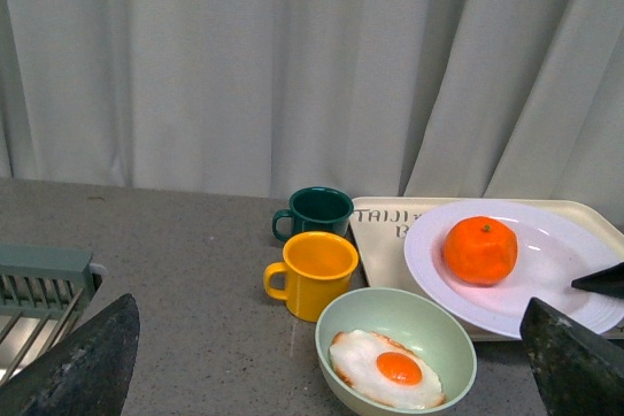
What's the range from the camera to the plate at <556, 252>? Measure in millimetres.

530 mm

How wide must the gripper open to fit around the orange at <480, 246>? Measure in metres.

0.075 m

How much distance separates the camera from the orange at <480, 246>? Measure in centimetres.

49.0 cm

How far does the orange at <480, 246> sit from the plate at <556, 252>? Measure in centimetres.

11.4 cm

